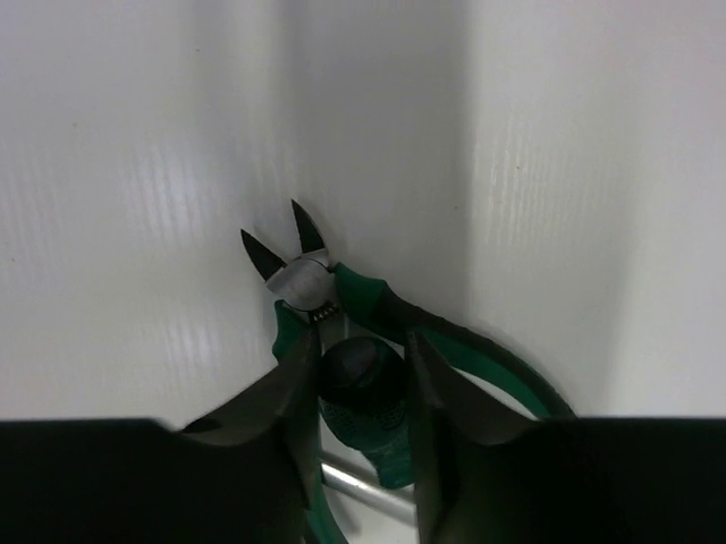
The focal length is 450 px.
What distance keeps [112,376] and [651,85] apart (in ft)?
0.720

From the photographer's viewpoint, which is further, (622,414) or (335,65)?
(622,414)

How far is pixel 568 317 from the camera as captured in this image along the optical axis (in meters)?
0.165

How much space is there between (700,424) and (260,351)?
0.503 feet

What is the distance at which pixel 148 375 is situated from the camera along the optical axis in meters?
0.174

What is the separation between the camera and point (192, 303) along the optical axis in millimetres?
165

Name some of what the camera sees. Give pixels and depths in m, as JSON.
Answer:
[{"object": "dark green-handled pliers", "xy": [374, 312], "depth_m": 0.151}, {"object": "thin silver wrench", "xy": [369, 490], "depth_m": 0.188}]

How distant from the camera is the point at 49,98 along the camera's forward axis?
0.145 m

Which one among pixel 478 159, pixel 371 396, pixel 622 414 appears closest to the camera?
pixel 371 396

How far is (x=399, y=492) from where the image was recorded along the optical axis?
188mm

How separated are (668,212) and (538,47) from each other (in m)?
0.073

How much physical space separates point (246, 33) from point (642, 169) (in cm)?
13.7

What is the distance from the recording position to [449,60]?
141 millimetres

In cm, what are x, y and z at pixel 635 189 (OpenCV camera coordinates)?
(9.1, -3.0, 15.2)

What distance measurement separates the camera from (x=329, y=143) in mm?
148

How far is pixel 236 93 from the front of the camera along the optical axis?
0.144m

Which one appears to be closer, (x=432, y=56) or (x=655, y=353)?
(x=432, y=56)

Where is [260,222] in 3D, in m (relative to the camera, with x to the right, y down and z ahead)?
(-0.039, -0.019, 0.156)
